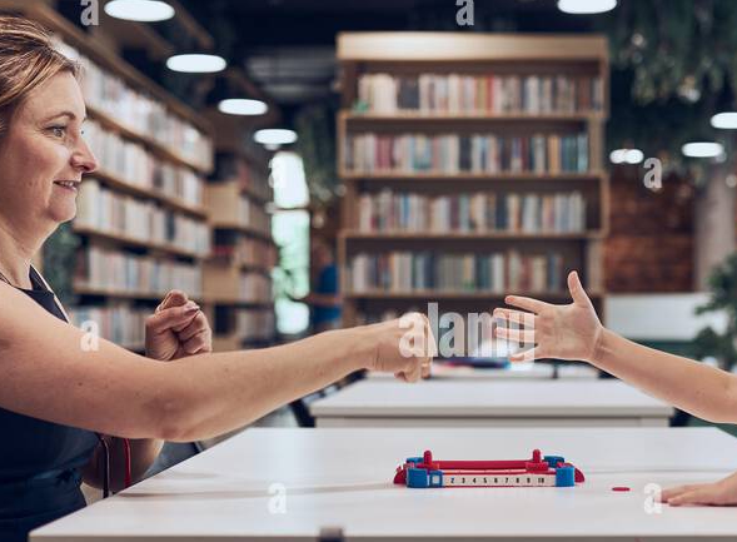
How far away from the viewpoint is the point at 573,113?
8325 mm

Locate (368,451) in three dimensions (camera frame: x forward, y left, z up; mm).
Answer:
(1941, 0, -273)

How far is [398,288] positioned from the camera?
8.48 m

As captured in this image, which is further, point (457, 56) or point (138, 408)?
point (457, 56)

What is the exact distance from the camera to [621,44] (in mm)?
8936

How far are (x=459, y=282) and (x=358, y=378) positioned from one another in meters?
2.71

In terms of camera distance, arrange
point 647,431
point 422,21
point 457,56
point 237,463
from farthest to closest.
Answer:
point 422,21, point 457,56, point 647,431, point 237,463

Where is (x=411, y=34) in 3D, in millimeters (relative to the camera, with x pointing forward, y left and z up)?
(8622, -288, 1539)

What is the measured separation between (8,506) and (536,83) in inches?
285

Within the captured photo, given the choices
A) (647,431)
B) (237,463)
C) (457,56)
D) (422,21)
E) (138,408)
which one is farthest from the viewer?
(422,21)

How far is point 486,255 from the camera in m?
8.57

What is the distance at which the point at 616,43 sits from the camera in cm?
893

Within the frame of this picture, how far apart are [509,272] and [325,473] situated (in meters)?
6.86

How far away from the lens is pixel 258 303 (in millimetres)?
14606

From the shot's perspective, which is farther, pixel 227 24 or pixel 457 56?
pixel 227 24

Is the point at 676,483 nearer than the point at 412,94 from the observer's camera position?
Yes

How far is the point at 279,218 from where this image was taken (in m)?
17.8

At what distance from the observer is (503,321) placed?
6.32 ft

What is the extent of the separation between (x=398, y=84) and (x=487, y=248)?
3.97 feet

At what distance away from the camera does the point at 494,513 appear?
4.23 feet

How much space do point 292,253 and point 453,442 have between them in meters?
15.7

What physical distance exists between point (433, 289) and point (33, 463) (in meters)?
6.96

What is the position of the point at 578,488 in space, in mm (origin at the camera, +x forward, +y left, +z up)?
(1507, -251, -259)
